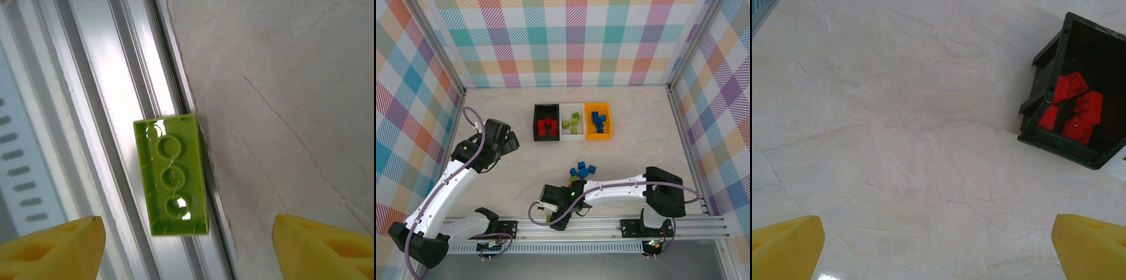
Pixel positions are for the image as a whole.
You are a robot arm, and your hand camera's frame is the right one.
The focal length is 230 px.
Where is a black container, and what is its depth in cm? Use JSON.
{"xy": [1044, 105], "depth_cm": 27.5}
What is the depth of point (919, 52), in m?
0.352
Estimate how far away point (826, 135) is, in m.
0.307
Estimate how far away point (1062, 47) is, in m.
0.293
